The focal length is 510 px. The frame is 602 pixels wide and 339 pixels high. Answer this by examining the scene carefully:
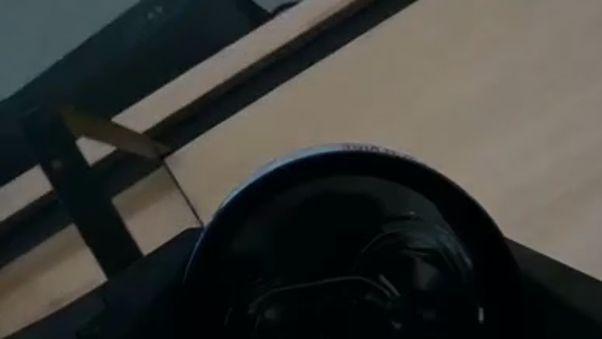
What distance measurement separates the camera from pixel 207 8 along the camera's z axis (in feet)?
2.172

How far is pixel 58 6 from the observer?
115.8 centimetres

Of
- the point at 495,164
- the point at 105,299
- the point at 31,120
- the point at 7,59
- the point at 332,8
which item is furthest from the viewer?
the point at 7,59

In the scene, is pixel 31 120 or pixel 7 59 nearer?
pixel 31 120

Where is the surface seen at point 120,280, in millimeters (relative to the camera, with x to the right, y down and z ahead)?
(-28, 17, 77)

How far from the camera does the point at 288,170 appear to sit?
0.266 ft

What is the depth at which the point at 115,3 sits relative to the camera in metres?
1.161

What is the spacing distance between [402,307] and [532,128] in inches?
8.72

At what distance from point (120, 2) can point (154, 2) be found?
0.555 m

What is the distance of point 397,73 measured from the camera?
26.9cm

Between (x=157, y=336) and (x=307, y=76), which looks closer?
(x=157, y=336)

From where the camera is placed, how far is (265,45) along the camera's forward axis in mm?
295

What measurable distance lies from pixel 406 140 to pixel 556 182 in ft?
0.273

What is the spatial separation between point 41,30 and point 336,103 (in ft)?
3.665

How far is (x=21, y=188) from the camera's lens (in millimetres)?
294

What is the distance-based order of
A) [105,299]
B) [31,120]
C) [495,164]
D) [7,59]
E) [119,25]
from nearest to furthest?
[105,299] → [31,120] → [495,164] → [119,25] → [7,59]

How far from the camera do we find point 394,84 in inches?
10.57

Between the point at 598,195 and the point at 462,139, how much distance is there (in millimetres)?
79

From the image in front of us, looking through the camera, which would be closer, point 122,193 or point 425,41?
point 425,41

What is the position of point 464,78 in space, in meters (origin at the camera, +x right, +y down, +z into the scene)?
(0.088, -0.049, 0.270)

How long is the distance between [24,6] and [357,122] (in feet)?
3.831

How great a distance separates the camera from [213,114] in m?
0.282

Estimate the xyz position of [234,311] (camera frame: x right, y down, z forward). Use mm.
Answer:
(-11, 23, 82)
